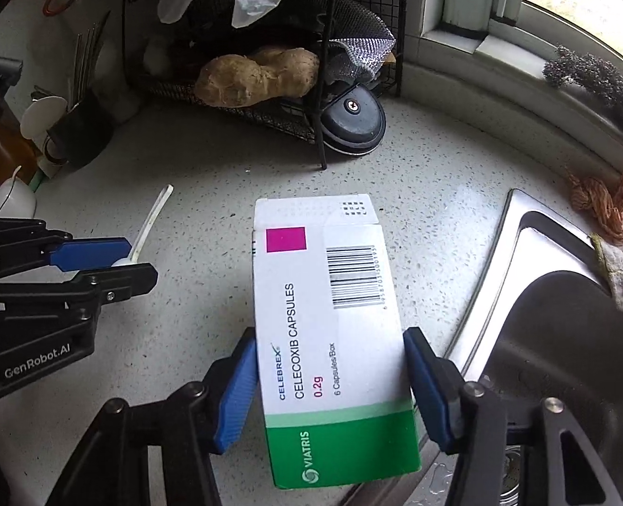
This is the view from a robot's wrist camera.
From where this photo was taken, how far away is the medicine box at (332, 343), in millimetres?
That's 95 millimetres.
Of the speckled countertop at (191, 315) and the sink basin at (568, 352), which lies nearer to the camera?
The speckled countertop.
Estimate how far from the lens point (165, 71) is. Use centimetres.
Close to 26.6 centimetres.
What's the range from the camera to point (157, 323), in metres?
It's roughly 0.176 metres from the lens.
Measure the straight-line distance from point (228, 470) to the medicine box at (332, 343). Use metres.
Approximately 0.116 metres.
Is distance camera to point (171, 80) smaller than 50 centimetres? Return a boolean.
True
